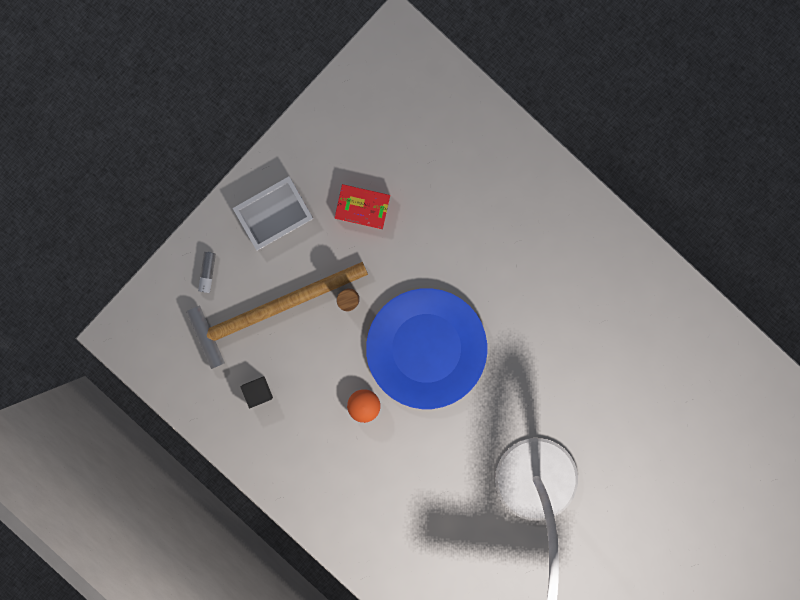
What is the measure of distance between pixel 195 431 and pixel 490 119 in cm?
75.3

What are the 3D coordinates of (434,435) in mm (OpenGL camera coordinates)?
(61, -238, -2792)

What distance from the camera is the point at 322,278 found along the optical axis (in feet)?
9.134

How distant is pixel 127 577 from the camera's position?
2.547 m

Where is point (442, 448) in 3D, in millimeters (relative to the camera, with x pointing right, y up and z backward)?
(75, -261, -2793)

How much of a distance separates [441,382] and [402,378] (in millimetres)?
69

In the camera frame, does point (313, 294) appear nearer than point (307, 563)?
Yes

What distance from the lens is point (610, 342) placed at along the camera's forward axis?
2785 mm

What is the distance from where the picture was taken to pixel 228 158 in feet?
11.467

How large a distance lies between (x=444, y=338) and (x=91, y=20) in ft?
4.058

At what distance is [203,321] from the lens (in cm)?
276.5

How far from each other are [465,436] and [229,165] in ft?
3.318

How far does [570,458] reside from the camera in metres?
2.777

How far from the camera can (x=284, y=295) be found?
9.090ft

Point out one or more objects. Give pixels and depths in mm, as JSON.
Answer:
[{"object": "ball", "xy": [363, 406], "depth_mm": 2733}, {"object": "hammer", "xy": [264, 311], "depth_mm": 2761}]

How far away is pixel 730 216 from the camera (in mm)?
3494

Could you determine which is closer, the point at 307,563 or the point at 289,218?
the point at 289,218
